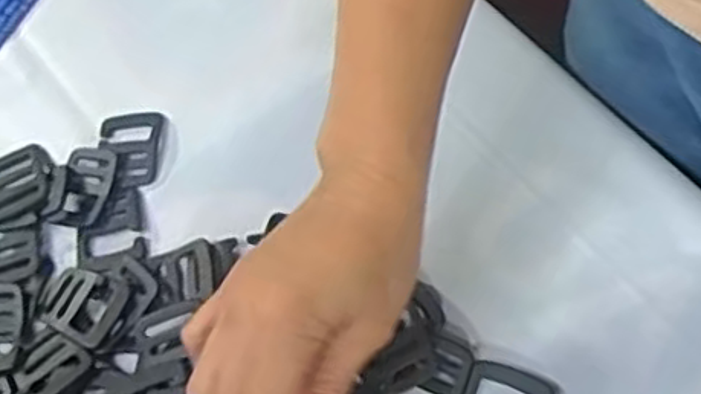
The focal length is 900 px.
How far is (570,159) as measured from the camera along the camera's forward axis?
452 millimetres

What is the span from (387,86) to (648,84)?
0.174 meters

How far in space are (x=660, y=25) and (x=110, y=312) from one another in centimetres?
29.0

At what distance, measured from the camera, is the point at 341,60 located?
35.5cm

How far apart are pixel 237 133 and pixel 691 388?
0.262 meters

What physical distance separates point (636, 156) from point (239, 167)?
0.207 metres

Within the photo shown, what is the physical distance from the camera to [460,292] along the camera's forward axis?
422 millimetres

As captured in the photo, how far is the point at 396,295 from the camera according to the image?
0.347 m

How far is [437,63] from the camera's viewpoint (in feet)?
1.139

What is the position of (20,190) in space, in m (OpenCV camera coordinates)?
(-0.163, -0.004, 0.470)

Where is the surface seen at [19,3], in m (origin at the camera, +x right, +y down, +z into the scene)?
(-0.190, -0.112, 0.540)

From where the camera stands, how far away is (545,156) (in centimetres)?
45.3

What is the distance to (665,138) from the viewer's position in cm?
46.5

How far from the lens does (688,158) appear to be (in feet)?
1.510

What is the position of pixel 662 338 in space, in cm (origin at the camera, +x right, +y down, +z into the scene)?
(14.3, 6.5, 40.2)

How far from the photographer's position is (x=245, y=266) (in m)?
0.363

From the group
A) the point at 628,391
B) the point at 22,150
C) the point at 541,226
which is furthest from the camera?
the point at 22,150

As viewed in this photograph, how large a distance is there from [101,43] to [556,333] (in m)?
0.300

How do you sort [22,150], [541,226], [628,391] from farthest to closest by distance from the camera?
[22,150] > [541,226] > [628,391]

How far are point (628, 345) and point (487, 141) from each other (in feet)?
0.409

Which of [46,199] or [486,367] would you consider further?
[46,199]

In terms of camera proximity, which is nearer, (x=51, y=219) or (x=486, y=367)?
(x=486, y=367)

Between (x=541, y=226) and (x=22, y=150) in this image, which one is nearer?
(x=541, y=226)
